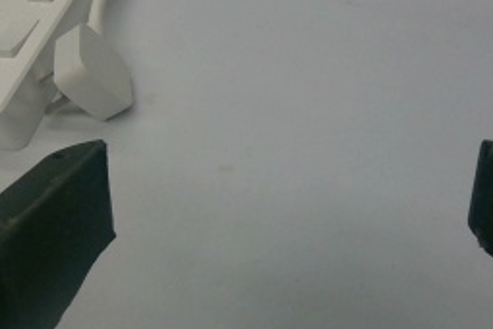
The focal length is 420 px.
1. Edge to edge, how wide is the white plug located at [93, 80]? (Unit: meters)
I'd say 0.043 meters.
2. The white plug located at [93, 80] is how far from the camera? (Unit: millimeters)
It's roughly 179 millimeters from the lens.
